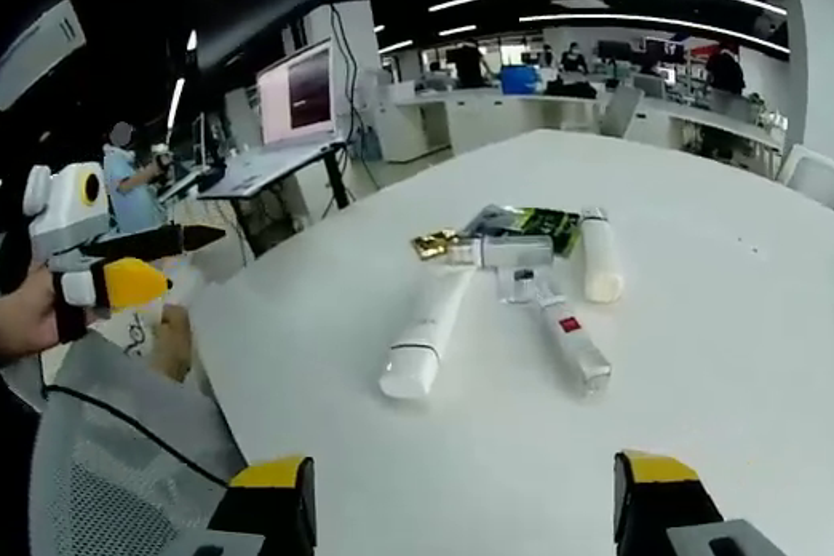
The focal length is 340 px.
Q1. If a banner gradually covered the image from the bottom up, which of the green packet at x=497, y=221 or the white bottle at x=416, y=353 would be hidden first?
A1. the white bottle

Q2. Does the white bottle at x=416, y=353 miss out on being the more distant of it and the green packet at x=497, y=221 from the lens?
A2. yes

